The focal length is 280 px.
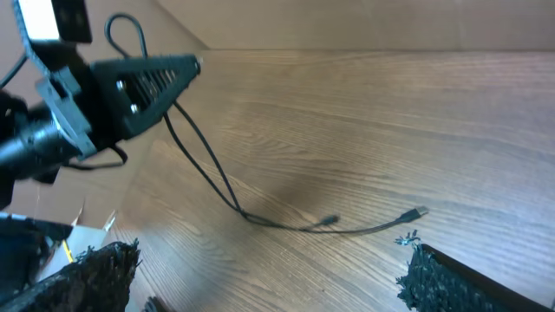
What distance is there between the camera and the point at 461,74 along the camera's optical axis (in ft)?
1.579

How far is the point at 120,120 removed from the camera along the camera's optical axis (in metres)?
0.236

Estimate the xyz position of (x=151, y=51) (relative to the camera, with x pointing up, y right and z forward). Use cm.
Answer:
(35.4, -42.5, 96.0)

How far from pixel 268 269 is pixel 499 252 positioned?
0.379 m

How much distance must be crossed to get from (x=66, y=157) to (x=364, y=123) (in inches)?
18.90

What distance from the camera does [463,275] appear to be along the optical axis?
0.234 feet

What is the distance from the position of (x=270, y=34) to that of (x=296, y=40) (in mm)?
80

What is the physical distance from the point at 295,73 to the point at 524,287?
0.592 m

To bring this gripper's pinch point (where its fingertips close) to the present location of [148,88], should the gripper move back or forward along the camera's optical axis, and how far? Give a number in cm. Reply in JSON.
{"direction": "forward", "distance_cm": 14.2}

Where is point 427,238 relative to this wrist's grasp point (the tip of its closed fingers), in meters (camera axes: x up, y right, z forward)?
(-0.093, 0.230, 0.329)

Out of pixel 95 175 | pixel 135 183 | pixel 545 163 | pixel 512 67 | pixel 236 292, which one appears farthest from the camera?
pixel 135 183

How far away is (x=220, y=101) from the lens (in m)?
0.875

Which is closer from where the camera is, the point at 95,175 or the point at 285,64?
the point at 285,64

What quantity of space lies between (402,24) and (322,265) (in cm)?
45.8

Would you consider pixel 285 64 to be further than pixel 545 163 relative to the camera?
Yes

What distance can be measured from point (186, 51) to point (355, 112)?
74.7 centimetres

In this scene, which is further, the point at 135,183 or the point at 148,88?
the point at 135,183

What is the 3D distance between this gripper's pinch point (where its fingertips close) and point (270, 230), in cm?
51.5

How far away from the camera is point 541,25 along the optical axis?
1.290 feet

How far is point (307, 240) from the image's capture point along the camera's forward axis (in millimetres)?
536

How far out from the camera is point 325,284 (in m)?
0.486

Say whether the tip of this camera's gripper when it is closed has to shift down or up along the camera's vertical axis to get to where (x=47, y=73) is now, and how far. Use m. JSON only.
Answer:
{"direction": "up", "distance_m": 0.096}

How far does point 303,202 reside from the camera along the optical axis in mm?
572

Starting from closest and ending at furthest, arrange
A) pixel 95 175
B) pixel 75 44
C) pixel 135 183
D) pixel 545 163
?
pixel 75 44
pixel 545 163
pixel 95 175
pixel 135 183

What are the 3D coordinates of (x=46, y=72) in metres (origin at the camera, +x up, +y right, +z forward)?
(0.062, -0.172, 0.210)

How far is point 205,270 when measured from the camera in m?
0.658

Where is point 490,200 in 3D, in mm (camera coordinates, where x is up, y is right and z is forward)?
(-65, 305, 396)
